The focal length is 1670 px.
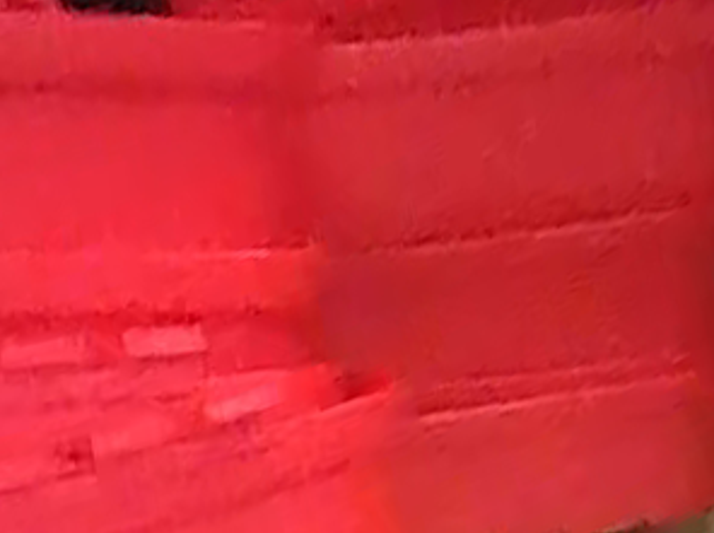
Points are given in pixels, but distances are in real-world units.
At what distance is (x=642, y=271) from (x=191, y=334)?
0.295m

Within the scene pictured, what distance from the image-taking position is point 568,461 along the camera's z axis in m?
0.635

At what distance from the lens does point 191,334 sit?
36.2 centimetres

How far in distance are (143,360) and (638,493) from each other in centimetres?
34.7

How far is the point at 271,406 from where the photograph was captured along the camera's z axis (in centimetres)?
36.9

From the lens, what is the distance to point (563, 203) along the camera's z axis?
1.985 ft

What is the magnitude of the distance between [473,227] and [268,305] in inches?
9.06

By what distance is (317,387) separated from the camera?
376 mm

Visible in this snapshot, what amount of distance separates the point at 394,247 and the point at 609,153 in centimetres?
8.6

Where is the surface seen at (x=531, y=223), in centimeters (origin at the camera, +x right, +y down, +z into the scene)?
(6.3, -1.5, 60.5)

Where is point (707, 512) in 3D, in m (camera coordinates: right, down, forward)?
(0.141, 0.099, 0.669)

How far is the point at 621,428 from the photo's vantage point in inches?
25.08

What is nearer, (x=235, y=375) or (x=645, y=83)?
(x=235, y=375)

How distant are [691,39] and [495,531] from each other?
0.198 metres

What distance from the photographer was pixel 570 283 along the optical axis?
617 mm

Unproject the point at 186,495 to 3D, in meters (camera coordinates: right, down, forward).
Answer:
(-0.037, 0.050, 0.361)

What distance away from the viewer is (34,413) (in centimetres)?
34.8

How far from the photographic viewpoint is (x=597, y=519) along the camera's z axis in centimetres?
65.9

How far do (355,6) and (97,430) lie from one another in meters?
0.269
